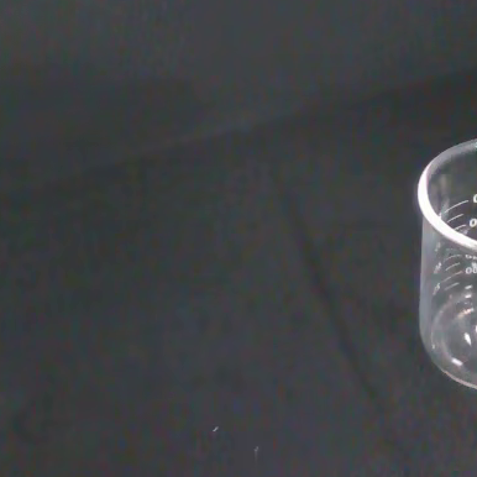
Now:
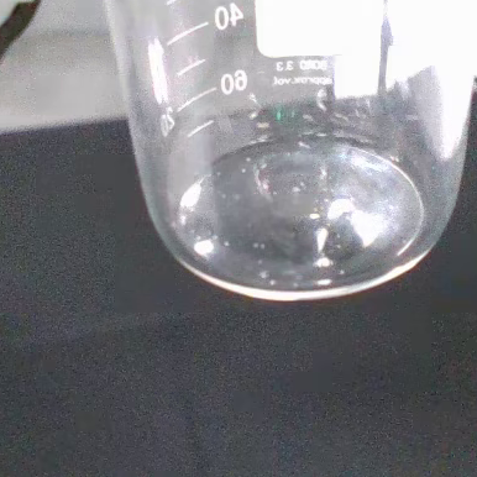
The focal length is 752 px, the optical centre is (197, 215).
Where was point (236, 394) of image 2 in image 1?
[353, 196]
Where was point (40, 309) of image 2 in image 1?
[117, 126]
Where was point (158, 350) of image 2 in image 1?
[256, 156]
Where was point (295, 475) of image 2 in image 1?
hidden
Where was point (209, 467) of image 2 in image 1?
[333, 278]
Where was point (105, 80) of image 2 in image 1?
out of view
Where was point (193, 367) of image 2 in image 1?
[299, 171]
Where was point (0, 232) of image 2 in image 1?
[60, 46]
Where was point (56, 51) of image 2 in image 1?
out of view
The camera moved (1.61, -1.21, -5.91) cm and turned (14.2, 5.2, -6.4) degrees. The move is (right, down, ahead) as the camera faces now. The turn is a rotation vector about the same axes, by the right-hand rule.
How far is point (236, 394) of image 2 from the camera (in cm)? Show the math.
Match in image 1: (353, 196)
Lens distortion: small
Corrected for the turn = (353, 196) rotated by (-14.2, -5.2, 6.4) degrees = (277, 398)
Shift in x = 277 - 236 = 41 px
Pixels from centre = 277 - 197 = 80 px
Depth = (focal length * move right - pixels from centre * move ahead) / shift = (752 * 1.61 - 80 * (-5.91)) / 41 = (1210.72 - (-472.8)) / 41 = 1683.52 / 41 = 41.1 cm
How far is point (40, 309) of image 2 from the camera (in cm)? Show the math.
Match in image 1: (117, 126)
Lens distortion: small
Corrected for the turn = (117, 126) rotated by (-14.2, -5.2, 6.4) degrees = (47, 301)
Shift in y = 301 - 309 = -8 px, too small to triangulate
Estimated depth: about 48.8 cm
